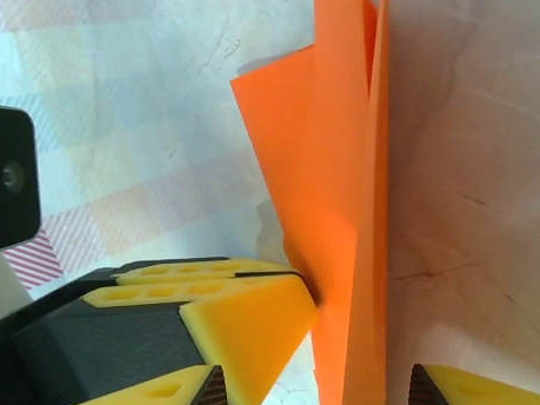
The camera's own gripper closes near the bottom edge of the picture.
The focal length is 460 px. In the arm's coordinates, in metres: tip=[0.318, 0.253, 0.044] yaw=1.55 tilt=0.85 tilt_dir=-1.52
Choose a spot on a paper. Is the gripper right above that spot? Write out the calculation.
Paper: pixel (345, 236)
Spot straight below the gripper: (420, 312)
Error right in the picture ~ -0.023 m
Error up in the picture ~ 0.013 m
Picture right, in the arm's axes = (cos(yaw), sin(yaw)) = (cos(1.55), sin(1.55)) = (0.021, 1.000)
Picture up, in the arm's axes = (-sin(yaw), cos(yaw)) = (-1.000, 0.021)
Move = error right * picture right + error up * picture up = -0.023 * (0.021, 1.000) + 0.013 * (-1.000, 0.021) = (-0.013, -0.023) m
Goal = tip + move = (0.318, 0.253) + (-0.013, -0.023) = (0.305, 0.230) m
Length of the move = sqrt((-0.013)**2 + (-0.023)**2) = 0.026 m
Lined up (within 0.02 m)? 0.026 >= 0.02, so no
